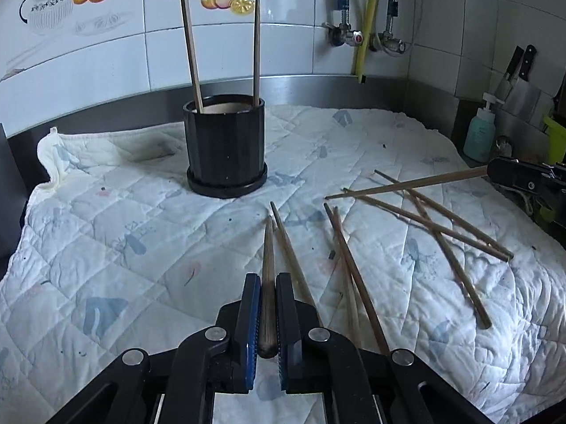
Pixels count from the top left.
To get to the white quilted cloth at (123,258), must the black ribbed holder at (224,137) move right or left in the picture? left
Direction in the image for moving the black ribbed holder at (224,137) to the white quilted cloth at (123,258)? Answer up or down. down
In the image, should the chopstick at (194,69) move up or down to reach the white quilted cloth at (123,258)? down
